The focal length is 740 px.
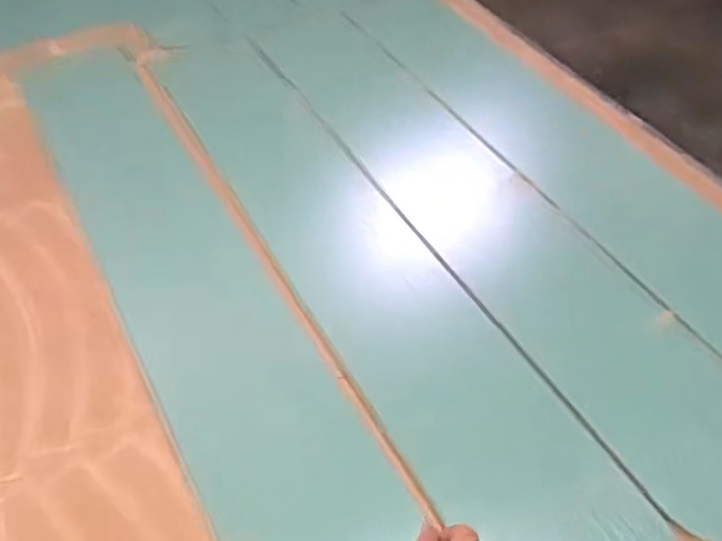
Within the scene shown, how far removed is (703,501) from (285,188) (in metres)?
0.753

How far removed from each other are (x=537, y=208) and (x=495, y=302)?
14.5 centimetres

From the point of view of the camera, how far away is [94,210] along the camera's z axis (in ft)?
3.656

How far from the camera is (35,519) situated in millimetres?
769

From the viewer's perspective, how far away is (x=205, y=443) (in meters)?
0.814

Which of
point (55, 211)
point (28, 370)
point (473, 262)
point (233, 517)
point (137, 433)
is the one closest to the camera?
point (233, 517)

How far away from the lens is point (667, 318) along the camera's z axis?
858 millimetres

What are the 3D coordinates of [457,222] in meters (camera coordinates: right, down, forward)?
(0.139, -0.067, 1.055)

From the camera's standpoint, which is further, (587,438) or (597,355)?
(597,355)

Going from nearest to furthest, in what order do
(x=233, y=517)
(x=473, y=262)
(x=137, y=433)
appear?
(x=233, y=517) → (x=137, y=433) → (x=473, y=262)

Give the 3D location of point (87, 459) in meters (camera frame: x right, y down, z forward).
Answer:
(-0.294, 0.207, 0.815)

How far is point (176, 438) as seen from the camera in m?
0.823

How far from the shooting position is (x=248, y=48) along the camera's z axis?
1418mm

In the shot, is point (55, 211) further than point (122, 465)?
Yes

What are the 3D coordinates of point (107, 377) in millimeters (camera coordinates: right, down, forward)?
(-296, 128, 894)

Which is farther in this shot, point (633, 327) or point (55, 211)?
point (55, 211)

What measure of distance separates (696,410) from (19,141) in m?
1.081

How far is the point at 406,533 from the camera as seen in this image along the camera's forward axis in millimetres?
689

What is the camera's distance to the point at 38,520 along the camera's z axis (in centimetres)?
76.7

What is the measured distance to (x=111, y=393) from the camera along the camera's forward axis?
87.8cm

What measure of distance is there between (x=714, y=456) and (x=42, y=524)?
2.362ft

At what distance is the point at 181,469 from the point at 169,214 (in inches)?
16.82

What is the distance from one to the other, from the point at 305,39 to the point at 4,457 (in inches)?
36.58
